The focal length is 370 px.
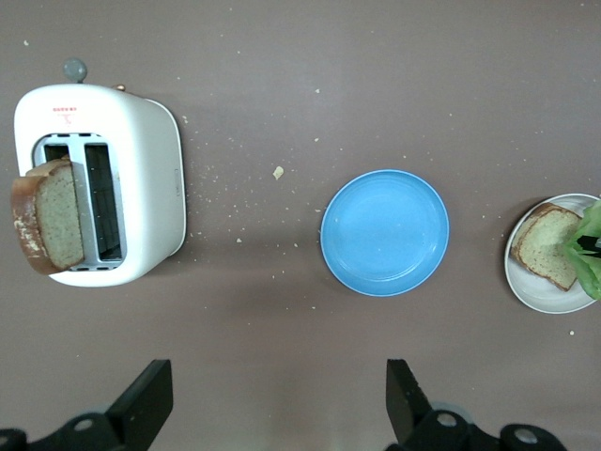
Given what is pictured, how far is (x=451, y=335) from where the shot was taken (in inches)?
24.48

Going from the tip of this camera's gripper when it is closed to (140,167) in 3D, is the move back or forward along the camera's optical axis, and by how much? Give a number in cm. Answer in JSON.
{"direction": "forward", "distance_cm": 23.3}

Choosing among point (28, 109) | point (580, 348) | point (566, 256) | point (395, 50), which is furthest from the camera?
point (580, 348)

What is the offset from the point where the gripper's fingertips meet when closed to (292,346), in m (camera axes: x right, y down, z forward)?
(-0.008, 0.134, 0.449)

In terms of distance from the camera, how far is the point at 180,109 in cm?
53.1

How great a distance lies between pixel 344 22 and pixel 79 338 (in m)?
0.645

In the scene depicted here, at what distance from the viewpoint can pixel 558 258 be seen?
0.570 meters

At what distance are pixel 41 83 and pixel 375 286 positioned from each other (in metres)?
0.580

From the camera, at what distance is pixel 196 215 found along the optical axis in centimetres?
56.3

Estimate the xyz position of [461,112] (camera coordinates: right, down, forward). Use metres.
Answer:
(0.240, -0.179, 0.550)

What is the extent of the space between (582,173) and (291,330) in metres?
0.533

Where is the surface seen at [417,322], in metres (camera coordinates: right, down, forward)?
(0.193, 0.157, 0.614)

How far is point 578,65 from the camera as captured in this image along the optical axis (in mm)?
543

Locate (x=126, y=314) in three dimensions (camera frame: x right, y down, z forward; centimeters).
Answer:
(-28.9, 13.8, 59.0)

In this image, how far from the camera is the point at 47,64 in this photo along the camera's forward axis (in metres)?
0.512

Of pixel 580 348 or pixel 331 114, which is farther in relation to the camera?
pixel 580 348

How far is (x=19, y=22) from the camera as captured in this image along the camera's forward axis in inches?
19.73

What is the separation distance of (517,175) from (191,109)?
51.4 cm

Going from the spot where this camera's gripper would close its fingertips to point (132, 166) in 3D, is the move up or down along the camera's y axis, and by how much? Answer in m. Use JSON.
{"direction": "up", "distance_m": 0.130}

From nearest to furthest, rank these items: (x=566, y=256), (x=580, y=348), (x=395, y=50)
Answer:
(x=395, y=50) → (x=566, y=256) → (x=580, y=348)

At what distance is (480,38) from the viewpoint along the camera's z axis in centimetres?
53.0

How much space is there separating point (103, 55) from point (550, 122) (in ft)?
2.210

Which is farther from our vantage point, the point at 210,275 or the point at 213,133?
the point at 210,275

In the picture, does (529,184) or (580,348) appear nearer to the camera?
(529,184)

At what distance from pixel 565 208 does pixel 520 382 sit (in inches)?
12.50

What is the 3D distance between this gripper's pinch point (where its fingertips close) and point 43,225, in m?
0.294

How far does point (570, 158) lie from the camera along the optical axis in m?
0.570
